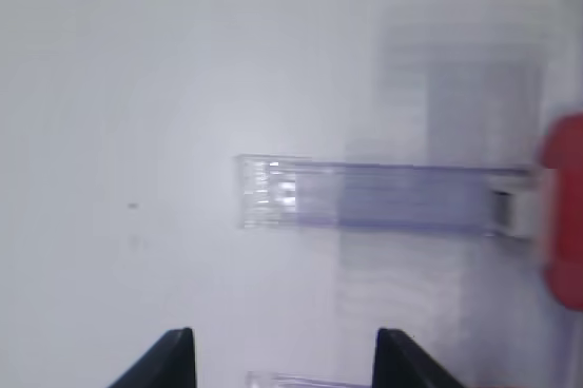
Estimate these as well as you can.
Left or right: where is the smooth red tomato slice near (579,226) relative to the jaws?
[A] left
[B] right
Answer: [B]
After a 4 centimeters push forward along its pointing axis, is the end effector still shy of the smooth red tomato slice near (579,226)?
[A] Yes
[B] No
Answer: [A]
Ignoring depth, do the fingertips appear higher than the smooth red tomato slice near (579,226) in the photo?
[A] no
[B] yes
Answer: [A]
